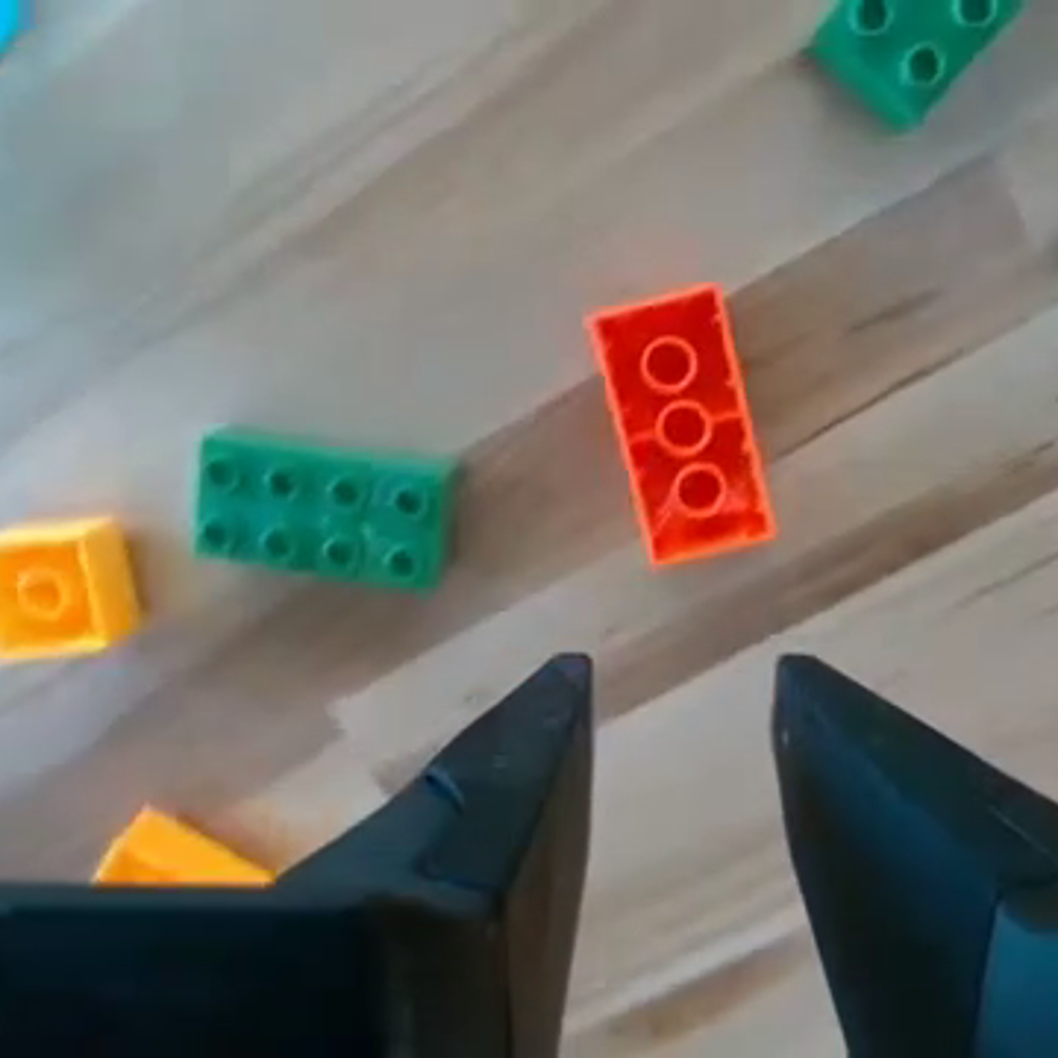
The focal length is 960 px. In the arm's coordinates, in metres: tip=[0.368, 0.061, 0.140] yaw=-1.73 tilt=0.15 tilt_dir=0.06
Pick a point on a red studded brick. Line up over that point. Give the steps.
Red studded brick: at (677, 421)
Where the gripper would land: (671, 506)
Gap right in the picture: about 0.002 m
Gap up in the picture: about 0.021 m
Picture right, in the arm's axes = (cos(yaw), sin(yaw)) = (cos(-1.73), sin(-1.73)) = (-0.159, -0.987)
Picture up, in the arm's axes = (-sin(yaw), cos(yaw)) = (0.987, -0.159)
Move = gap right * picture right + gap up * picture up = 0.002 * (-0.159, -0.987) + 0.021 * (0.987, -0.159) = (0.020, -0.005) m
New position = tip + move = (0.368, 0.061) + (0.020, -0.005) = (0.388, 0.056) m
Length of the move = sqrt(0.020^2 + (-0.005)^2) = 0.021 m
Lined up before the move (within 0.02 m)? 0.021 >= 0.02, so no
